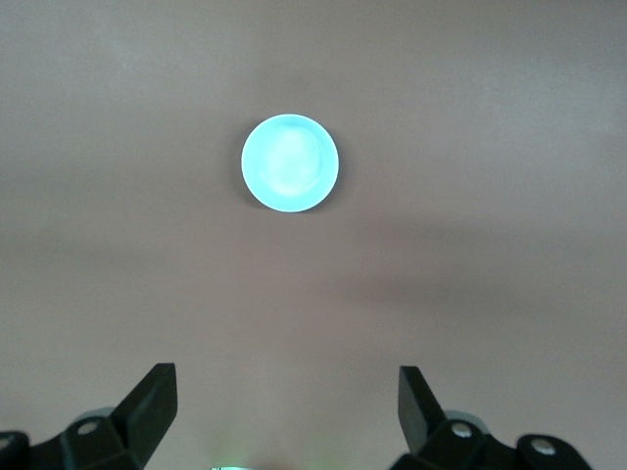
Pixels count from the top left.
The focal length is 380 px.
Which is nearer to us in this shot, the spot at (148,100) or the spot at (7,329)? Answer in a sentence.
I'd say the spot at (148,100).
Tell me the distance from the viewpoint to the spot at (595,201). (Unit: centimetres) Tell me briefly.
Maybe 54.4 centimetres.
What's the z-distance of the spot at (313,175) from the camera (centimetres)? Tell me briefly.
Looks like 51.2 centimetres.
Does the spot at (119,208) sit beyond the 90 centimetres mark from the camera?
no
Work out how far the spot at (390,159) is from the spot at (119,208). (Unit: centimetres) Answer in a sentence.
It's about 37.6 centimetres.
What's the z-distance of the spot at (390,159) from the camera (centimetres)? Answer in a sentence.
The depth is 51.5 centimetres.
Distance of the spot at (123,279) from camera < 20 centimetres?
no
How far are the spot at (595,201) and the spot at (123,279) from each other (centimetres)? Tell me briefly.
~69.2 centimetres
